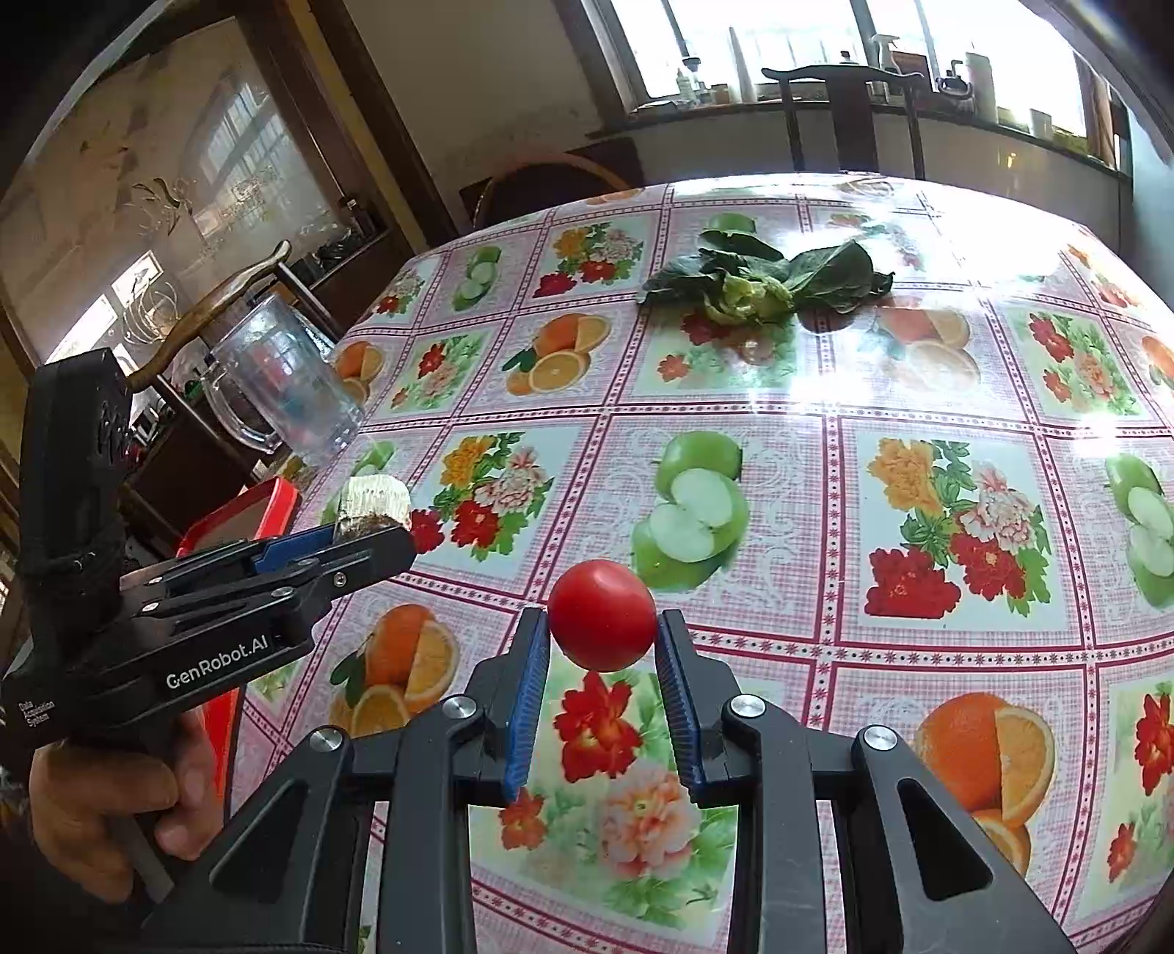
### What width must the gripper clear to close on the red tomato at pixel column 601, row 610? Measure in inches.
1 in wide.

